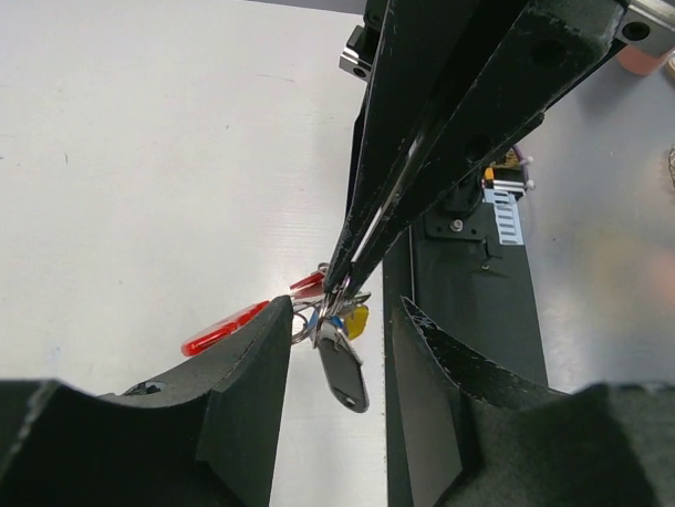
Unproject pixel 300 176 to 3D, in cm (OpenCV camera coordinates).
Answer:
(-4.2, -8.7, 49.5)

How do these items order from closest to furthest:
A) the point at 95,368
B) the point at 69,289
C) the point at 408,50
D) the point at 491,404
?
the point at 491,404 < the point at 408,50 < the point at 95,368 < the point at 69,289

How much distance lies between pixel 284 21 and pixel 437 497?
63.6cm

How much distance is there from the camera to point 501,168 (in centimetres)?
53.2

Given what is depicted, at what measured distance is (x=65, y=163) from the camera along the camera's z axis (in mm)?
465

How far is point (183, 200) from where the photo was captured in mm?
464

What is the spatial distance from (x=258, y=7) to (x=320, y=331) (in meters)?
0.574

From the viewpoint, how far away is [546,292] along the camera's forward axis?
1.536 feet

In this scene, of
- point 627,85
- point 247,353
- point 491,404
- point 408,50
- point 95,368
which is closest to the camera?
point 491,404

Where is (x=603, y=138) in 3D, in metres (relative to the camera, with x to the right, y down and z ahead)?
(0.358, -0.154, 0.573)

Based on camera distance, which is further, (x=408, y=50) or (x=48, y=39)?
(x=48, y=39)

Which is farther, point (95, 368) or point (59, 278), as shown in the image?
point (59, 278)

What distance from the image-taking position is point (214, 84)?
534 mm

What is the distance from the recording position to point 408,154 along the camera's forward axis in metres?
0.138

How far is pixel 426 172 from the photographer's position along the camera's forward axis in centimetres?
13.8

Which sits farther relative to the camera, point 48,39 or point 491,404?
point 48,39

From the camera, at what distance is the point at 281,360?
0.411ft

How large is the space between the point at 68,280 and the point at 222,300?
0.147 metres

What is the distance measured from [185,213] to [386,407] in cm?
28.3

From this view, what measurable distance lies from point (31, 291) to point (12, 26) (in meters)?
0.353

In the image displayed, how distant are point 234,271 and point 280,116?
20.6 centimetres

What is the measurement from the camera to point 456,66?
0.118 metres

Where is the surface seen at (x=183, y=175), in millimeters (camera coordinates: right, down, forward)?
(-169, -85, 477)
